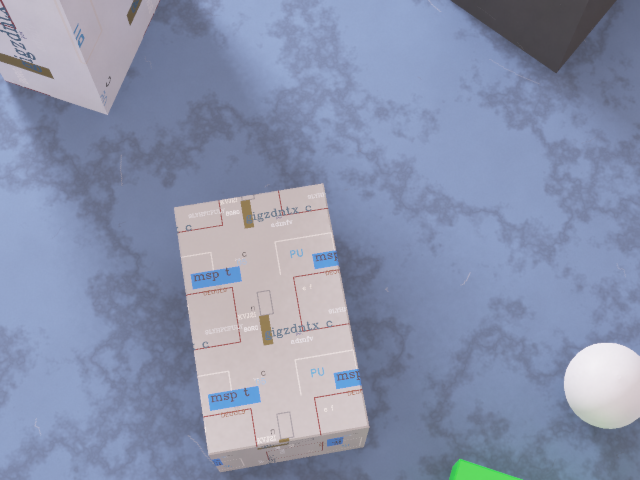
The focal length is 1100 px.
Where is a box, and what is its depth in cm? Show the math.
Location: (270, 328)
Endpoints: (248, 196), (292, 459)
Size in the image = √((292 − 248)² + (459 − 196)²) = 267 px
True size ≈ 13.2 cm
Distance = focal length × true size / size in the image = 1100 × 13.2 / 267 = 54.4 cm
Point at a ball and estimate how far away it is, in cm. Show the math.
Location: (604, 385)
Endpoints: (602, 343), (602, 427)
Size in the image = 427 − 343 = 84 px
True size ≈ 4.1 cm
Distance = focal length × true size / size in the image = 1100 × 4.1 / 84 = 53.7 cm
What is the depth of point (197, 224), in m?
0.534
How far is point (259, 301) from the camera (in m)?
0.521
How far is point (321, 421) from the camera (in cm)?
50.3
